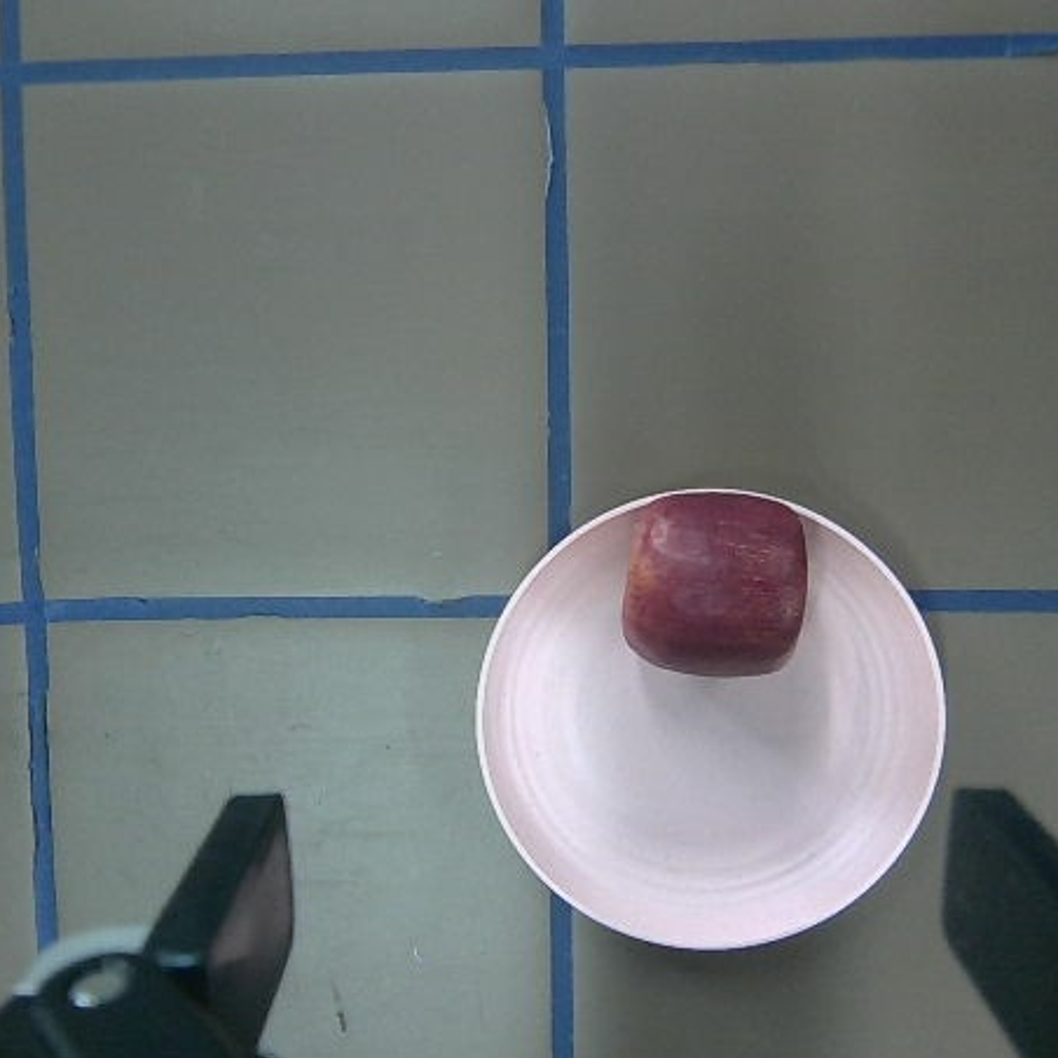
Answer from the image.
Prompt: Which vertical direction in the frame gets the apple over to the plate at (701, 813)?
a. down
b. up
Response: a.

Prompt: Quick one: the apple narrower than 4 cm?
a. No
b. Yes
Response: a.

